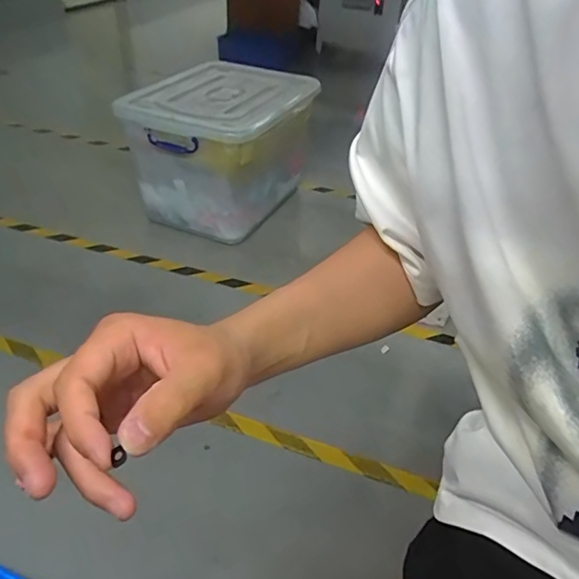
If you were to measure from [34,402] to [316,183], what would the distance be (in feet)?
6.244

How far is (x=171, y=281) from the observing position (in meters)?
1.593

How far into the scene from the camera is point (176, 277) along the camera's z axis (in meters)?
1.607

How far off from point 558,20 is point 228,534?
1.027 m

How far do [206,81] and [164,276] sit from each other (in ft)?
2.454

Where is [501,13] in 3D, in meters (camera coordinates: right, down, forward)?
(0.101, -0.131, 0.239)

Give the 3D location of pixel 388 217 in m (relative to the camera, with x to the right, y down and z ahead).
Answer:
(0.077, -0.055, 0.391)

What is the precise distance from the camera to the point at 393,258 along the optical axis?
0.406m

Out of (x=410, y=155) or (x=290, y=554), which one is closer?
(x=410, y=155)

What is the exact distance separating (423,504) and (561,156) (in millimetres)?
1012

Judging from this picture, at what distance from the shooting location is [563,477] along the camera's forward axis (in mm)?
295

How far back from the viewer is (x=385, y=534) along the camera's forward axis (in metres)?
1.043

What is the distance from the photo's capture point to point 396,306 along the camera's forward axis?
41.3cm

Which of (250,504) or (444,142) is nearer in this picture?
(444,142)

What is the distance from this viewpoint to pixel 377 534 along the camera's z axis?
3.425 ft

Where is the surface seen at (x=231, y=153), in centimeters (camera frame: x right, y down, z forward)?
(-17.2, -40.5, 150.6)

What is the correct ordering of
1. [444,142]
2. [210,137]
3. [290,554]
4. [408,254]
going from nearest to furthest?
[444,142], [408,254], [290,554], [210,137]

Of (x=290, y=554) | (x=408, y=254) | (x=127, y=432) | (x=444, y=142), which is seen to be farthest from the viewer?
(x=290, y=554)

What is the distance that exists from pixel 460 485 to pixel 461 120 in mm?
263

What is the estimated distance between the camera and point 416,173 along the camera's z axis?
0.324m

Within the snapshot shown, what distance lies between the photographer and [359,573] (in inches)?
39.17

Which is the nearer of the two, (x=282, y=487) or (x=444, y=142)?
(x=444, y=142)

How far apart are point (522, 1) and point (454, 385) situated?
46.42 inches
